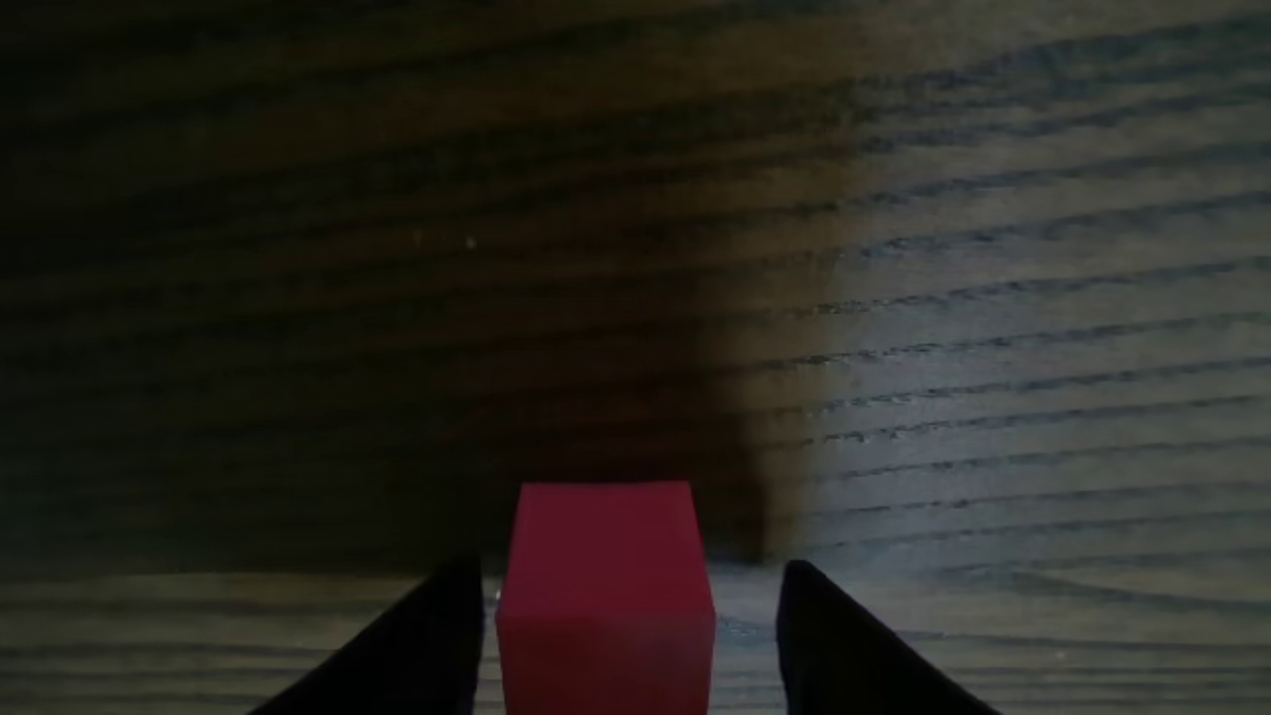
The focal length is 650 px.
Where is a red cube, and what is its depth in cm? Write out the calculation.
Position in the image: (606, 608)
Edges: (501, 598), (709, 598)
Size in pixels = 709 - 501 = 208 px
True size ≈ 2.4 cm
Distance = focal length × true size / size in pixels = 650 × 2.4 / 208 = 7.5 cm
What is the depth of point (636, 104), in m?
0.076
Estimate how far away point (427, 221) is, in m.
0.080
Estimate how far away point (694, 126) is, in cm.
7.7
